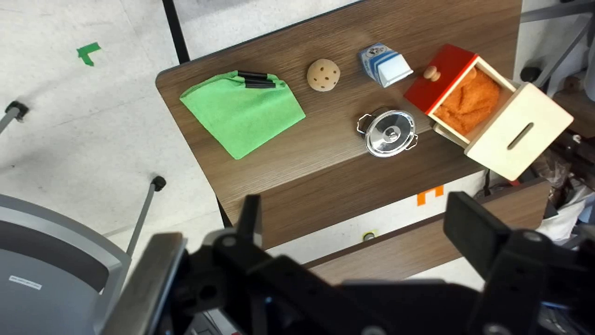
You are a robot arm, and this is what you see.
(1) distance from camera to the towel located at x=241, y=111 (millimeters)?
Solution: 574 millimeters.
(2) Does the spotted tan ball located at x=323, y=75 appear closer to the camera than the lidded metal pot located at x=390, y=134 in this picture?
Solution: Yes.
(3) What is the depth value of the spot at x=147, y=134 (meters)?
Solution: 1.303 meters.
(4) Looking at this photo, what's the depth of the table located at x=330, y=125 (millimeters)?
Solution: 629 millimeters.
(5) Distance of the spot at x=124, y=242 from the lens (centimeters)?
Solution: 157.0 centimeters.
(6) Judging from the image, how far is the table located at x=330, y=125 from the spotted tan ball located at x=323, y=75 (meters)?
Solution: 0.136 meters.
